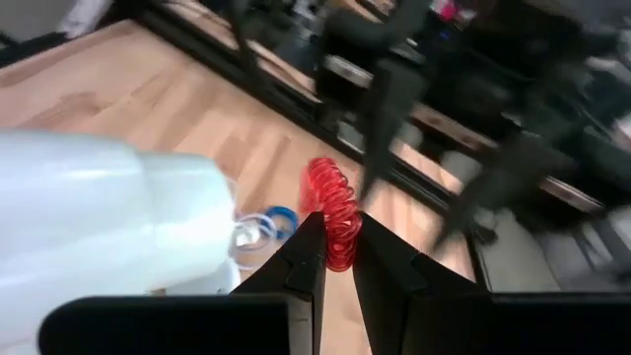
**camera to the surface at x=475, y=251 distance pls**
61.5 cm

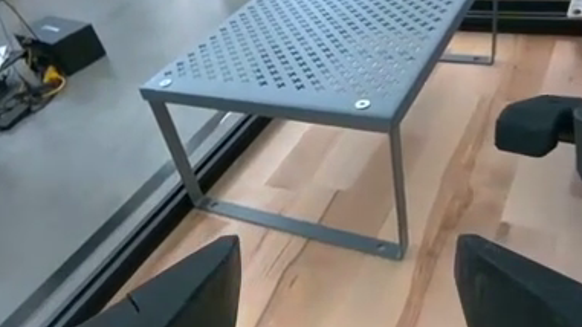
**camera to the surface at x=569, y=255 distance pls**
35.1 cm

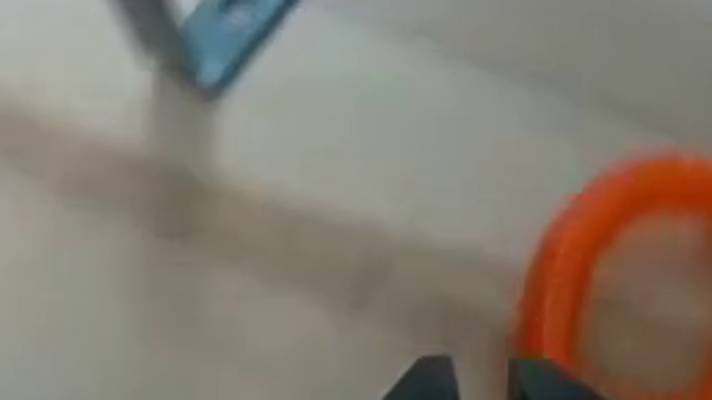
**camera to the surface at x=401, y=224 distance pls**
16.3 cm

